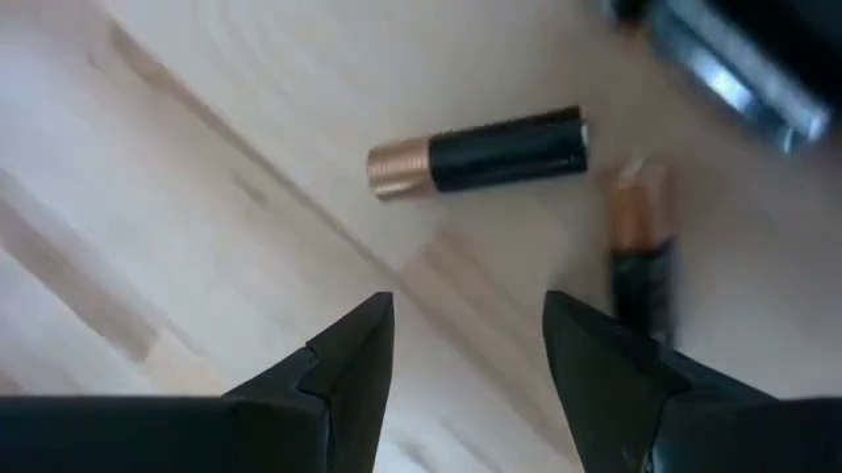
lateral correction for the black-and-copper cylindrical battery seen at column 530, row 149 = right
